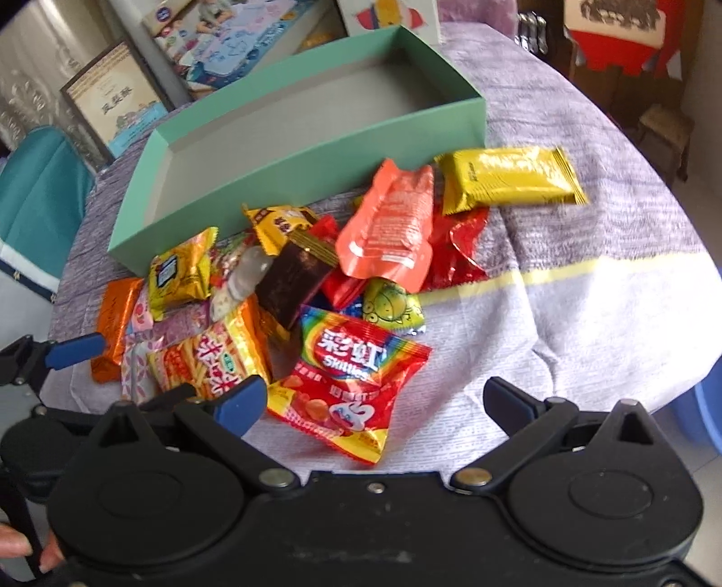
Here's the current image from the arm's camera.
Find a salmon pouch and give the pixel.
(387, 226)
From this vantage point, how far off is pixel (420, 406) in cm? Just the number.
18.7
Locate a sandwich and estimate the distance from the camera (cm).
no sandwich in this image
From this vantage point, how far off is pixel (421, 293) in cm? Just the number.
22.3
